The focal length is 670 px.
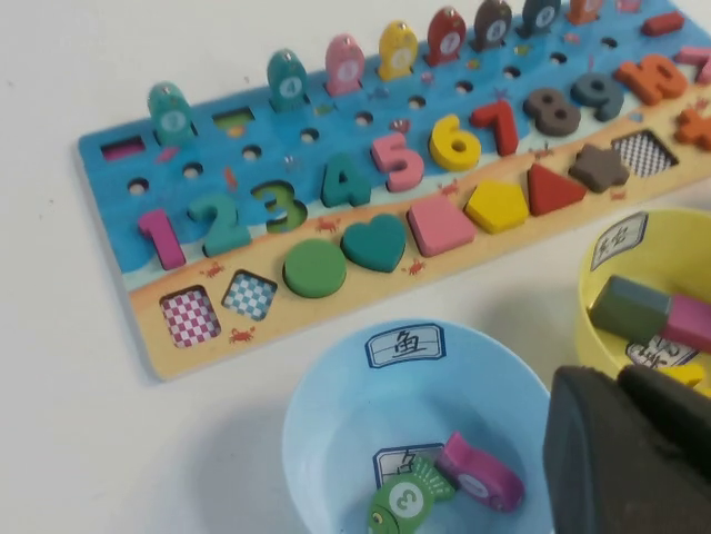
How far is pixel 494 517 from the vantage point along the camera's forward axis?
0.30m

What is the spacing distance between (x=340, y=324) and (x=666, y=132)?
261mm

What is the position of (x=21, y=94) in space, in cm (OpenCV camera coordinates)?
(-22.3, -12.0, 45.4)

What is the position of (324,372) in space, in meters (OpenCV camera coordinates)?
(-0.015, 0.044, 0.304)

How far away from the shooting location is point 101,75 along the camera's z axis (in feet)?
1.53

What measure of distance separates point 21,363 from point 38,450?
0.05m

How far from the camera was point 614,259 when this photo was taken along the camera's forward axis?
1.202 ft

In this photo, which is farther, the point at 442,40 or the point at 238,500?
the point at 442,40

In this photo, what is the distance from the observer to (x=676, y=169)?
435 mm

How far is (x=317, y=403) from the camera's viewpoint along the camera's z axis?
30.9cm

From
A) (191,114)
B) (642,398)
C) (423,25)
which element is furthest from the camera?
(423,25)

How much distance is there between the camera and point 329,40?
499 mm

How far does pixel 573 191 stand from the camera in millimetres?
417

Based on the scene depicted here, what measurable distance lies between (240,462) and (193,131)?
218 mm

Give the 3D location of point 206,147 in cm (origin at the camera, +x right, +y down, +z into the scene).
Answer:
(-9.5, -8.0, 42.6)

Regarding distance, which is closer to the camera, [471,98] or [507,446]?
[507,446]

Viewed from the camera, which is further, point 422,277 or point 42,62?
point 42,62

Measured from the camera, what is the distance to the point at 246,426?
0.33 m

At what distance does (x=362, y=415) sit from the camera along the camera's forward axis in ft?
1.09

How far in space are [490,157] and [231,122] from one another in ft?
0.55

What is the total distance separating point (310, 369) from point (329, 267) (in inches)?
3.56

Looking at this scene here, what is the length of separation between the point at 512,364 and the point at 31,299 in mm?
253

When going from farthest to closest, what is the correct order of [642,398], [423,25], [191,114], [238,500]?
[423,25]
[191,114]
[238,500]
[642,398]
